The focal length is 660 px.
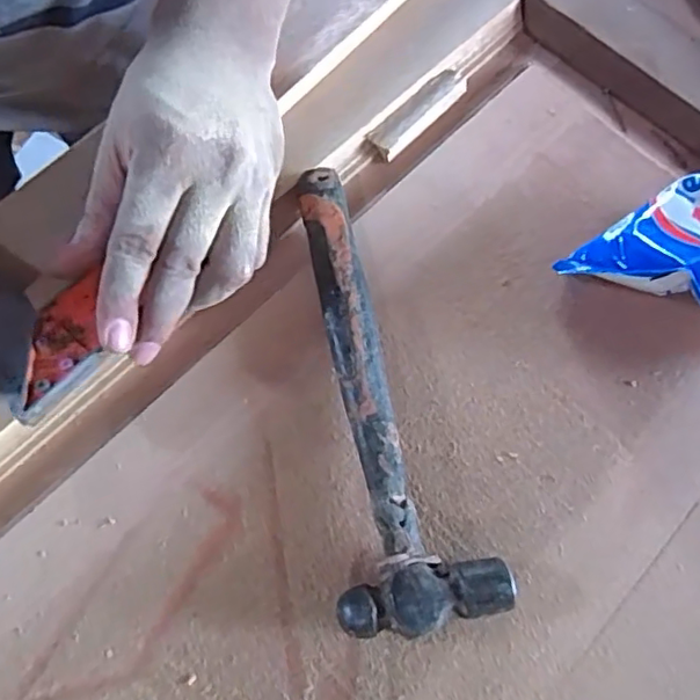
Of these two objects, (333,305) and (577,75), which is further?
(577,75)

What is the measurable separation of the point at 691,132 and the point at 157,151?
0.32 meters

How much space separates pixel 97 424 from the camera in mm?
348

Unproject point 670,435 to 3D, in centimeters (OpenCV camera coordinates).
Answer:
(16.6, 4.4, 34.3)

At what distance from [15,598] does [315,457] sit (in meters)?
0.15

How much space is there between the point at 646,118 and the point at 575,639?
313mm

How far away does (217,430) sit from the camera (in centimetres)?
33.7

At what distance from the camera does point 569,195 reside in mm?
395

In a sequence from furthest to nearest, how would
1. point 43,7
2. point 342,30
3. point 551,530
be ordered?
point 43,7 → point 342,30 → point 551,530

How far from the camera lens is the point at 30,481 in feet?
1.10

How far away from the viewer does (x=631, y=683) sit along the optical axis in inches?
11.84

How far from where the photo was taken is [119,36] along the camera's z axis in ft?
1.68

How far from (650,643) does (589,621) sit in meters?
0.03

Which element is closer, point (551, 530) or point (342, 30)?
point (551, 530)

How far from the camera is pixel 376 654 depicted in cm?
30.4

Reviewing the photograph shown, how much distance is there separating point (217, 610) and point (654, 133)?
0.38 metres

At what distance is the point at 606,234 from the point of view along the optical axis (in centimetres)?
36.4

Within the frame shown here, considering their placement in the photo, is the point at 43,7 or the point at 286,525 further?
the point at 43,7

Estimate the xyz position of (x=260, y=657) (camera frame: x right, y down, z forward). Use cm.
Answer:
(-4.1, 14.2, 30.5)

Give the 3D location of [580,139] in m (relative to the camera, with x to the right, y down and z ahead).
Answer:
(0.143, -0.131, 0.412)

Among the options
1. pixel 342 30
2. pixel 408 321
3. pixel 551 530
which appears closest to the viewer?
pixel 551 530

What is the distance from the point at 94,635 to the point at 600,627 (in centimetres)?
23.5

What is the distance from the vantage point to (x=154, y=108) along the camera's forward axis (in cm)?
29.3
